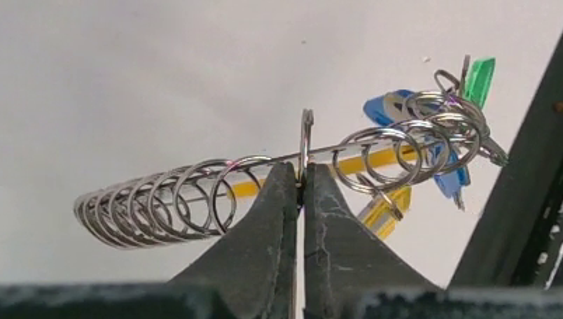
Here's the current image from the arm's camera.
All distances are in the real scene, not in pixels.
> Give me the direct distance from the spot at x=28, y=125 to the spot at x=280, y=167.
31.0 centimetres.
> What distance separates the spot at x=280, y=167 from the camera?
14.1 centimetres.
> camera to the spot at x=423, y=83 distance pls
37.6 centimetres.
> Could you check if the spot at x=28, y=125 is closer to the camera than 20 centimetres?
No.
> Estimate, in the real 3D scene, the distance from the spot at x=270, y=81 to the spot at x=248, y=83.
1.5 centimetres.
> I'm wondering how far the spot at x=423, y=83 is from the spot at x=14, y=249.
27.7 centimetres.
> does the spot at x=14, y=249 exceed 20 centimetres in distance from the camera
Yes.
